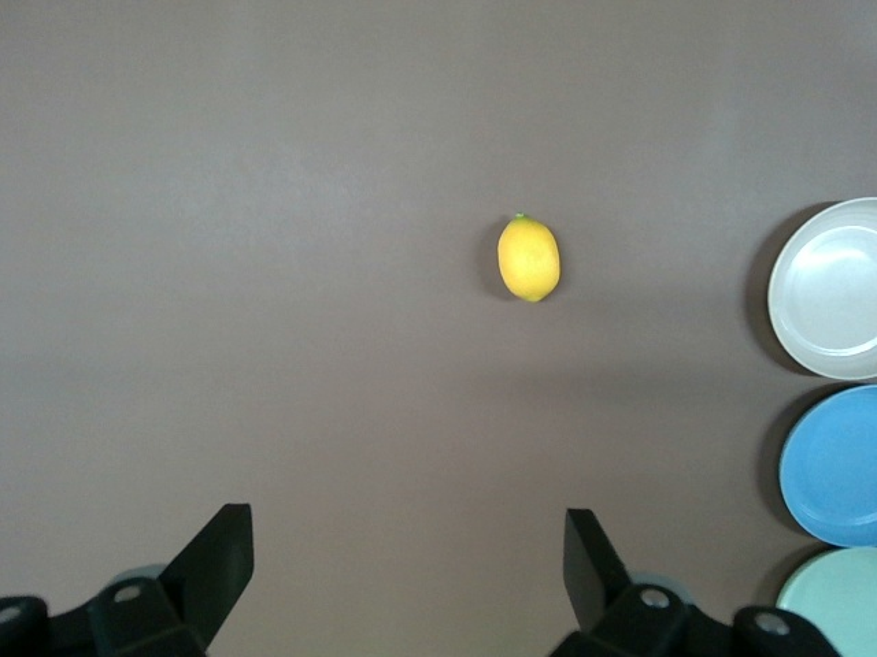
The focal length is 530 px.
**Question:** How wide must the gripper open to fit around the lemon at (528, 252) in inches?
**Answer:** 2.3 in

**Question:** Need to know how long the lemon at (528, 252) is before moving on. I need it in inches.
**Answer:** 3.6 in

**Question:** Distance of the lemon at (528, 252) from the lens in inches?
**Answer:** 20.9 in

